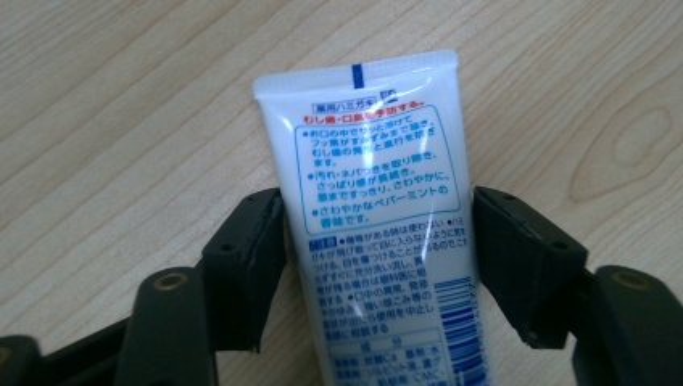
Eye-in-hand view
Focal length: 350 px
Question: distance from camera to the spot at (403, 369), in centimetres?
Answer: 8.8 cm

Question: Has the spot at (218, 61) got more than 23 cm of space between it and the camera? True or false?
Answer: false

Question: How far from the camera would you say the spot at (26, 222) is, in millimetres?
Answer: 105 mm

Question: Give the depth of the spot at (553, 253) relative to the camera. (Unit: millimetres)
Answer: 65 mm

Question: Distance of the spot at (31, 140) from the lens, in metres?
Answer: 0.106 m

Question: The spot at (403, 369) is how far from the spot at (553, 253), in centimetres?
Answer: 4.7 cm

